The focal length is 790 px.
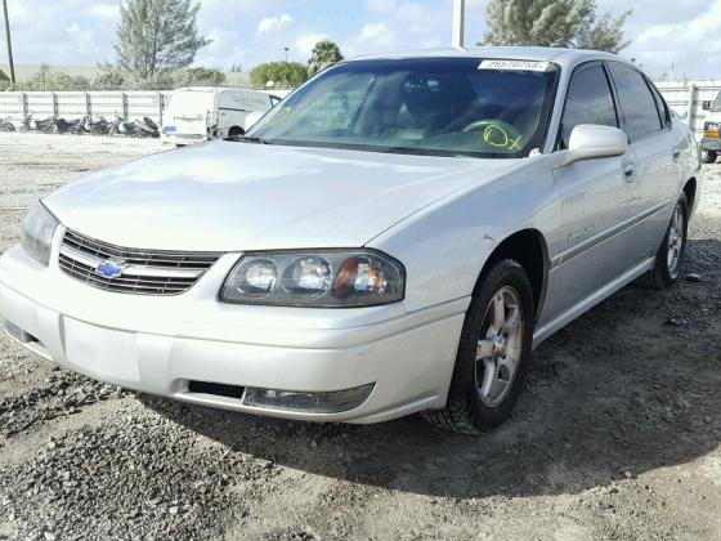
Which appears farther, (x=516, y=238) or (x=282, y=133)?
(x=282, y=133)

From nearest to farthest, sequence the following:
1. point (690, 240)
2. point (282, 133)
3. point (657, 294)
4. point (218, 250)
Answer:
point (218, 250), point (282, 133), point (657, 294), point (690, 240)

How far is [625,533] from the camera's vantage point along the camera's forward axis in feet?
8.68

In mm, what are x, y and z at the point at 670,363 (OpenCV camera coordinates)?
(1655, 498, 4275)

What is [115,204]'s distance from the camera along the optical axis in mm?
2951

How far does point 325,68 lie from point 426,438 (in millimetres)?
2461

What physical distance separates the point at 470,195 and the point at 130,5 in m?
57.6

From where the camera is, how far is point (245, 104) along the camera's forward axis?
20.3 metres

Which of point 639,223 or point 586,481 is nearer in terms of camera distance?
point 586,481

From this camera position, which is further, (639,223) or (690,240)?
(690,240)

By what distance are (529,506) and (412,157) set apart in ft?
5.10

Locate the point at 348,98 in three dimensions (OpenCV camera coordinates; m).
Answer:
(-0.07, -0.93, 4.26)

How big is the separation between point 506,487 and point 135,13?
57302mm

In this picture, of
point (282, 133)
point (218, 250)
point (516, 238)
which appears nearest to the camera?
point (218, 250)

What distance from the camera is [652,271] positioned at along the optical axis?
5668 mm

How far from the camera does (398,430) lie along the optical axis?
3350 mm

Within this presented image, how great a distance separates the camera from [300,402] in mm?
2587

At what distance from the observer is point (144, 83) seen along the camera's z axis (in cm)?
4594

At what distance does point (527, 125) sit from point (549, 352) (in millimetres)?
1365

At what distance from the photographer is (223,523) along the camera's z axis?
2.61 m

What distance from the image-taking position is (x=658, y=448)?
3263 millimetres

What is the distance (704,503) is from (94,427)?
7.76 ft

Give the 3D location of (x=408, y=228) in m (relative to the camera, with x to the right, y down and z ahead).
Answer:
(0.16, -0.14, 2.68)
